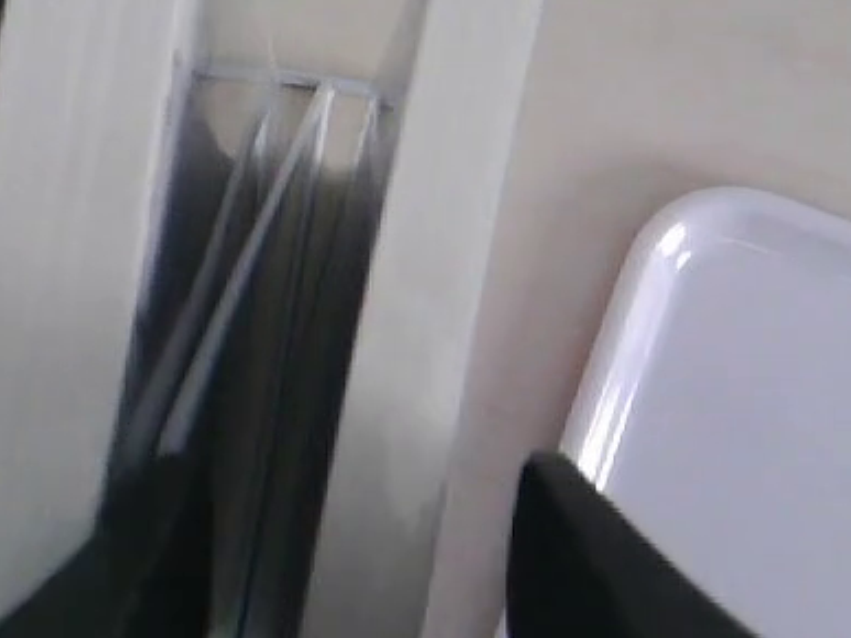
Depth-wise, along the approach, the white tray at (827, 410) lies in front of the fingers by 0.170m.
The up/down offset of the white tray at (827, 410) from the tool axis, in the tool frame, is 0.080m down.
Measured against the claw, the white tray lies right.
